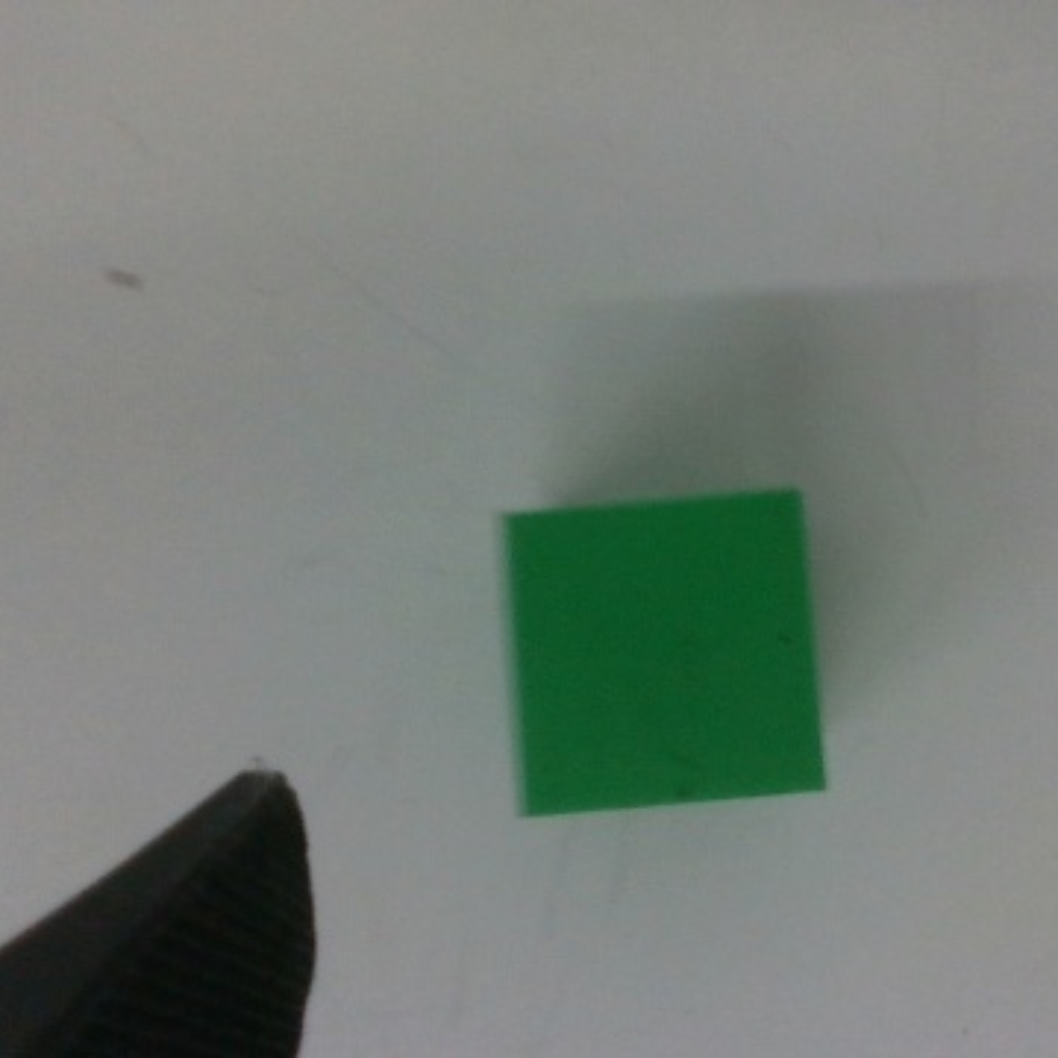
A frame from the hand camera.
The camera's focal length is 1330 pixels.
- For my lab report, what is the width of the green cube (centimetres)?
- 4.9 cm
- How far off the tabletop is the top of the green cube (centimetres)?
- Its top is 4.8 cm up.
